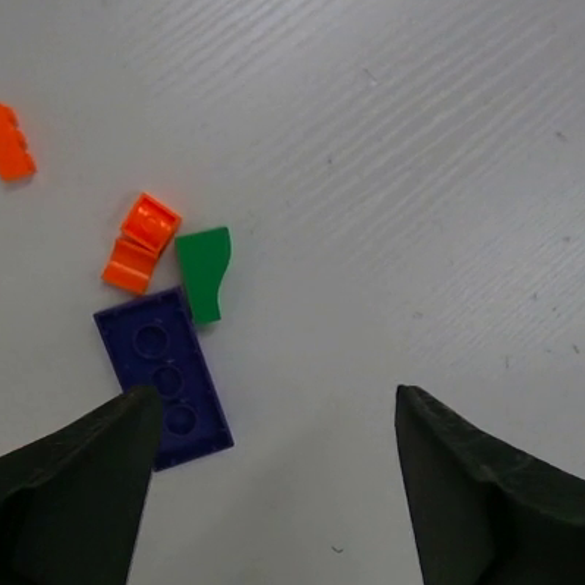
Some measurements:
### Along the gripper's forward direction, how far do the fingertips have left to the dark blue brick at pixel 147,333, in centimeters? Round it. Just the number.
5

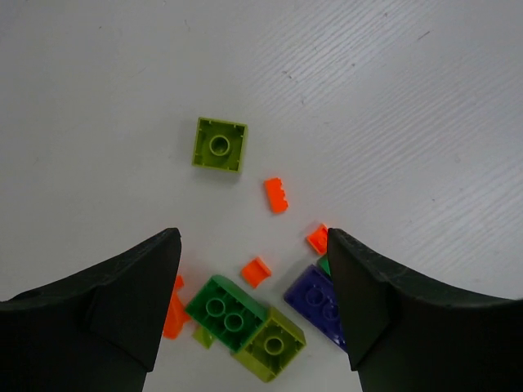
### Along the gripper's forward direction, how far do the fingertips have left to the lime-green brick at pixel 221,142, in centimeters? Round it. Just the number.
9

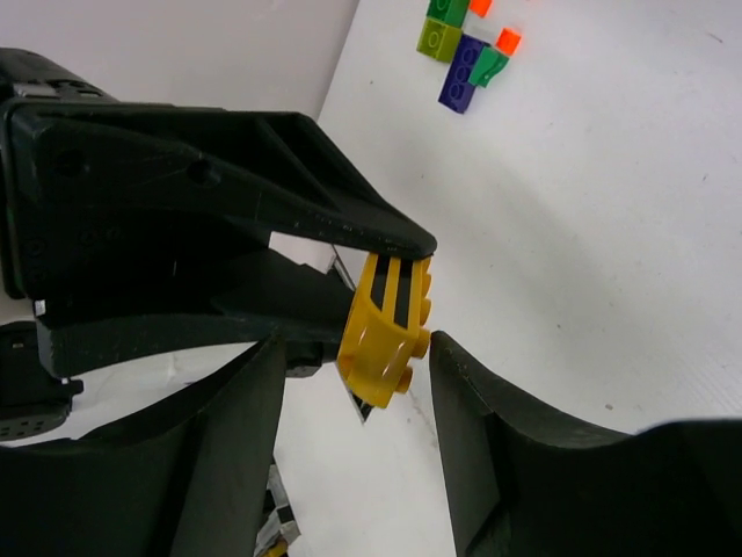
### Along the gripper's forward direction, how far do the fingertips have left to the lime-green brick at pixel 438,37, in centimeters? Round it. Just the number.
37

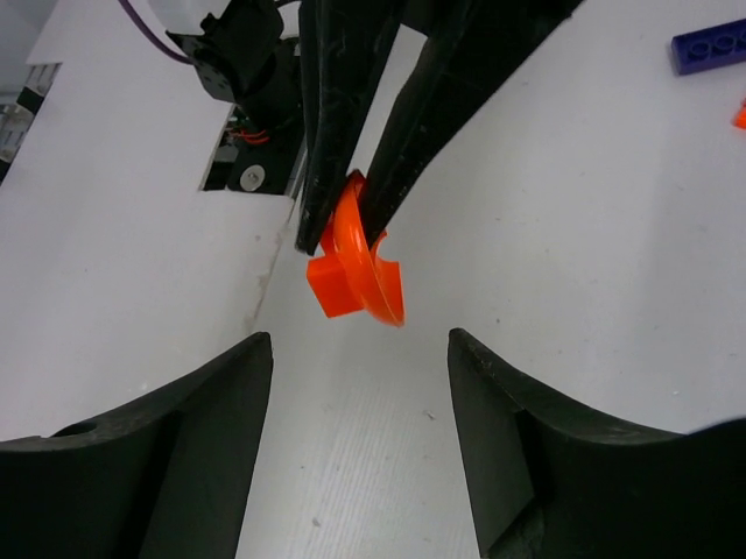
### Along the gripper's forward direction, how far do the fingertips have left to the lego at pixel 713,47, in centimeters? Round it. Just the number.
28

